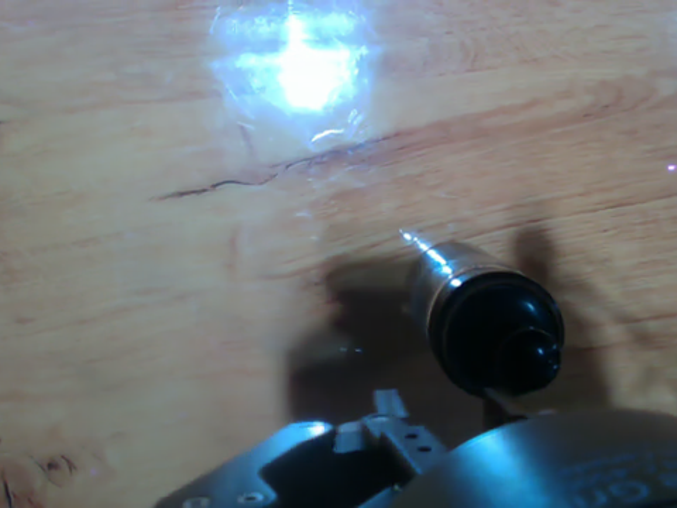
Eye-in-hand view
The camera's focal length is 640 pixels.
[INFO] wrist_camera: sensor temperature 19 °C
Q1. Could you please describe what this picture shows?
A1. A shiny metallic cylindrical object with a glossy black end is near a metal gripper above a light wooden surface, which has a dark crack and a bright reflection of a light.

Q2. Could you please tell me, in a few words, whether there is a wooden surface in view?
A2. Yes, there is.

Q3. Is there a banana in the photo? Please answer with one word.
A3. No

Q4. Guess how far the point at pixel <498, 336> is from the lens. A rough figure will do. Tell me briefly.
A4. Its depth is about 29cm.

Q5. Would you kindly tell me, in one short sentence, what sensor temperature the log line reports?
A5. The reported sensor temperature is 19 °C.

